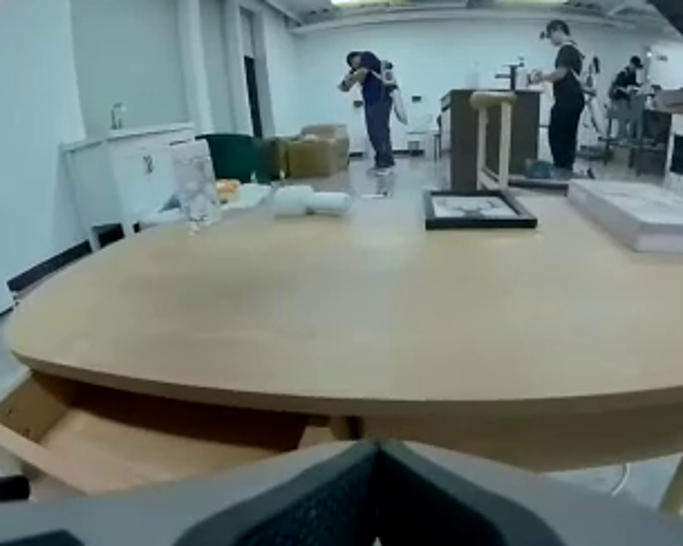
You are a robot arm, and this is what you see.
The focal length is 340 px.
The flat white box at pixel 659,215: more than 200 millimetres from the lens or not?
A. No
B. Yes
B
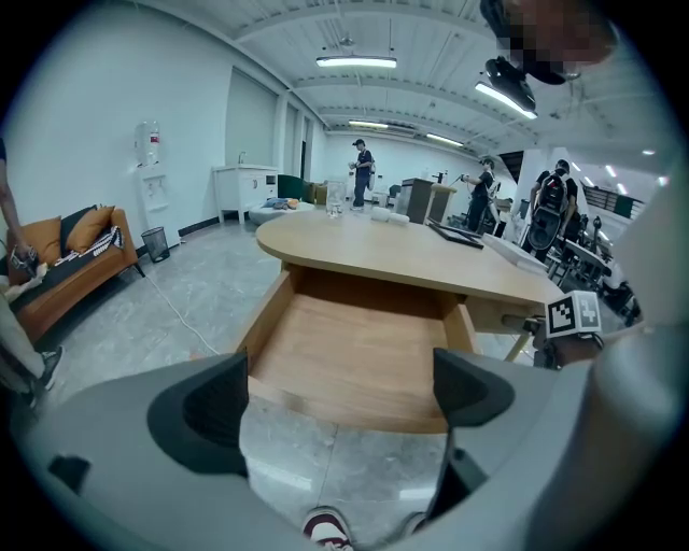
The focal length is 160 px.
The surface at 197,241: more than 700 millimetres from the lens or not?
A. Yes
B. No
A
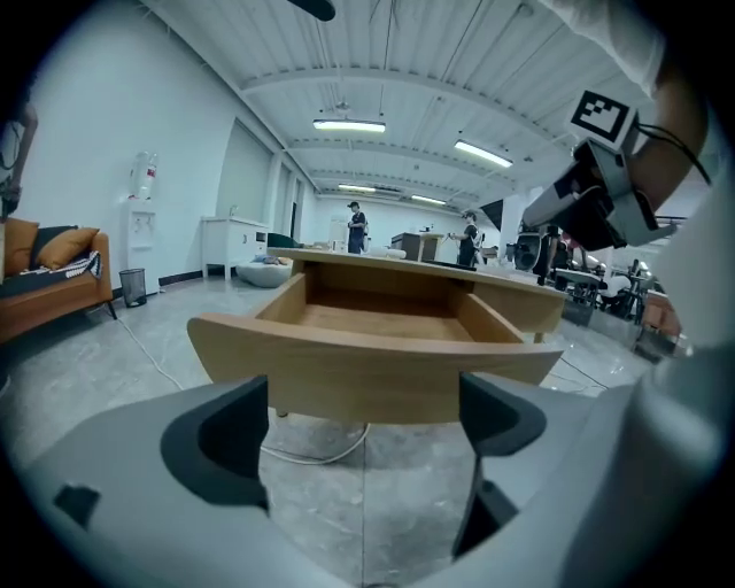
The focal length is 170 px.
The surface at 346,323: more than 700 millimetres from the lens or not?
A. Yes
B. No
B
